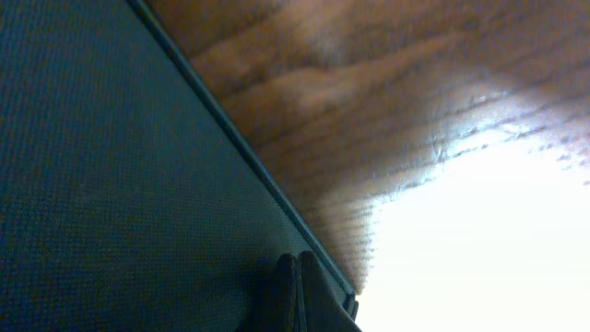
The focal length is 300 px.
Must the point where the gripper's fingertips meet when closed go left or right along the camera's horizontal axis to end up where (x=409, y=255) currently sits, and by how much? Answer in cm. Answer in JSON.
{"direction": "right", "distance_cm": 4.0}

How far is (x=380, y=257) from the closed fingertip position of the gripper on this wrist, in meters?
0.035

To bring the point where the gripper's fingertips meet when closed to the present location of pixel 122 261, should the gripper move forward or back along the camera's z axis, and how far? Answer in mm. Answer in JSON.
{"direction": "back", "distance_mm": 28}

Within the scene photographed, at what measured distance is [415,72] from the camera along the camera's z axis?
0.070 m

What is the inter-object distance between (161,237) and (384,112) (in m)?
0.066

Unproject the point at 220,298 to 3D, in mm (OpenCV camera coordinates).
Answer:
(-20, 38, 85)

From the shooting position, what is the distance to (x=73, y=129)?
6.6 cm

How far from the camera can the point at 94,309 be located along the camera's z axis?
0.061m

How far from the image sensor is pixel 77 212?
6.2cm

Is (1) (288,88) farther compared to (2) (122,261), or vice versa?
(1) (288,88)

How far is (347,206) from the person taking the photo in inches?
3.99

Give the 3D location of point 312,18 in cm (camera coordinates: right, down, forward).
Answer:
(0.5, -3.6, 7.4)

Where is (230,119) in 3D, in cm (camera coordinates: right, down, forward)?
(-2.1, -1.5, 10.3)

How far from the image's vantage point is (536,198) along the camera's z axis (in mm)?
73

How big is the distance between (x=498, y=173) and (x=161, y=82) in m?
0.095

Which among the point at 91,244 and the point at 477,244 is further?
the point at 477,244

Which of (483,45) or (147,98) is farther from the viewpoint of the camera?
(147,98)

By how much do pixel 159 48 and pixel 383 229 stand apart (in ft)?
0.301

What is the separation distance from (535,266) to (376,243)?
0.044m

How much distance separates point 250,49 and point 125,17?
0.120ft

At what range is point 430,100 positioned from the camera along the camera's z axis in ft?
0.236

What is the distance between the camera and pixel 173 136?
3.44 inches

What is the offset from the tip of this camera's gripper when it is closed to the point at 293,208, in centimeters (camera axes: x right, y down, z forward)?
(0.1, -1.8, 1.8)

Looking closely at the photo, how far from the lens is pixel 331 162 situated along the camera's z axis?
0.311 feet
